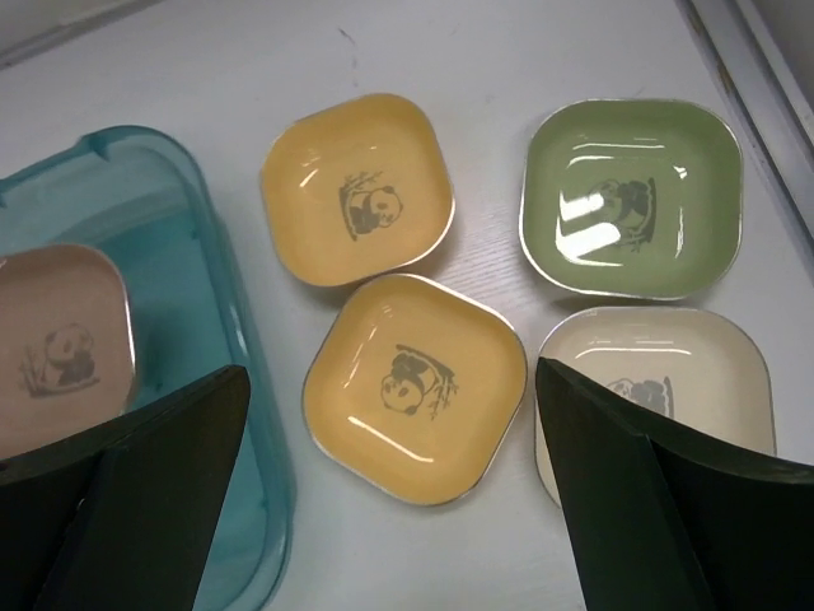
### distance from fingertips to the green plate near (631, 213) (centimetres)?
29.5

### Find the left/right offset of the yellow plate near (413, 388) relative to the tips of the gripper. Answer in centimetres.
right by 0.9

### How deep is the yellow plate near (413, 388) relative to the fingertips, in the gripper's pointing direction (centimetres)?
11.7

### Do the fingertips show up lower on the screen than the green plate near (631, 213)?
yes

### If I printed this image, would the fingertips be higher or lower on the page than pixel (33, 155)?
lower

